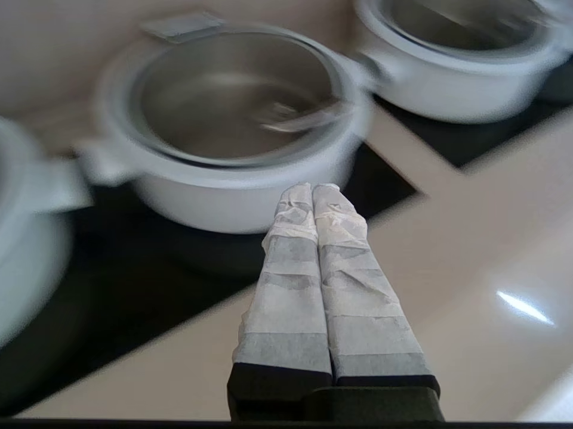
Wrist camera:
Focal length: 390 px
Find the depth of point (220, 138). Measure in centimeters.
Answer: It's about 61.5cm away.
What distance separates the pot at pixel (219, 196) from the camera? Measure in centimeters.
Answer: Roughly 44.0cm.
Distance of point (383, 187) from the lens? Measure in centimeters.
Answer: 60.1cm from the camera.
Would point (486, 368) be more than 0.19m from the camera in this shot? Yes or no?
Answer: Yes.
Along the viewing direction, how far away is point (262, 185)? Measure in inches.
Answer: Roughly 16.4in from the viewpoint.
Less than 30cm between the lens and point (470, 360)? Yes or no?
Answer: No.
